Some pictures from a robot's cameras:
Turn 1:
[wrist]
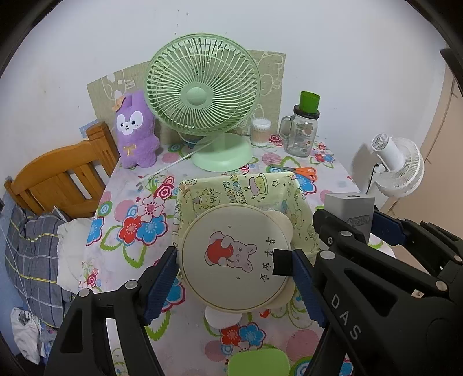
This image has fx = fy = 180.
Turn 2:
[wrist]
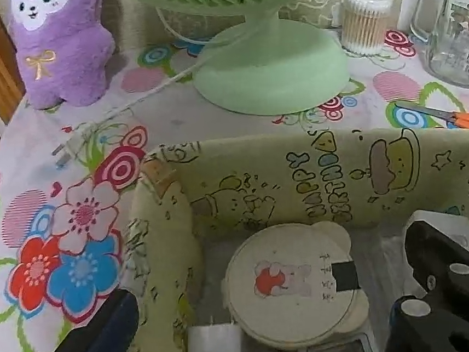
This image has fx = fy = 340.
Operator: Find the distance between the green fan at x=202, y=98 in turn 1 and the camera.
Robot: About 0.259 metres
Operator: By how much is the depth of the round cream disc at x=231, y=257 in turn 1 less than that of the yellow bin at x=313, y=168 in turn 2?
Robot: 0.065 metres
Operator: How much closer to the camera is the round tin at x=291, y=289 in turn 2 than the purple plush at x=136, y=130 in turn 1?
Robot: 0.213 metres
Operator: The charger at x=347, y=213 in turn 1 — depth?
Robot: About 0.105 metres
